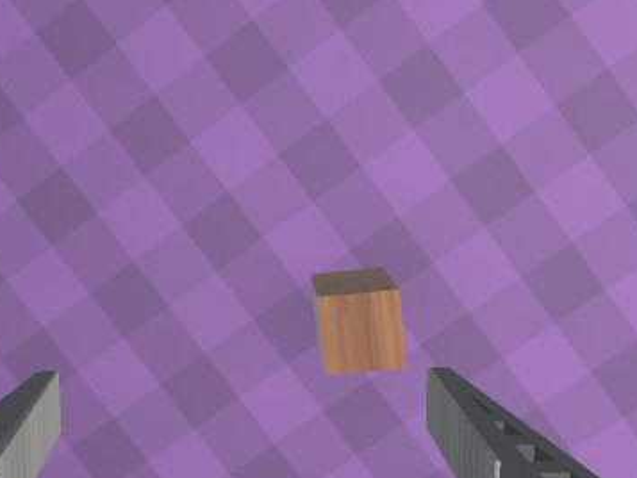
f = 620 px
Operator: Estimate the distance between the camera and the block @ (357,321). Answer in millimeters. Answer in JSON.
Robot: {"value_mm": 207}
Operator: Now determine: pixel (623,289) or pixel (36,91), which is farther from the camera? Answer in JSON.
Robot: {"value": "pixel (623,289)"}
Operator: How far is pixel (195,430) from where the picture was taken in millimeters? Answer in JSON.
Robot: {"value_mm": 238}
Operator: does pixel (104,182) exceed 100 millimeters in distance from the camera
Answer in JSON.
Robot: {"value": true}
Operator: Pixel (225,159) is how far from the camera in millimeters? Answer in JSON.
Robot: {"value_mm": 217}
Operator: What depth would a depth sensor at the camera report for pixel (364,380) in millimeters? Answer in JSON.
Robot: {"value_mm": 240}
Operator: Report the depth value at pixel (99,425). Answer in millimeters. Answer in JSON.
Robot: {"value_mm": 235}
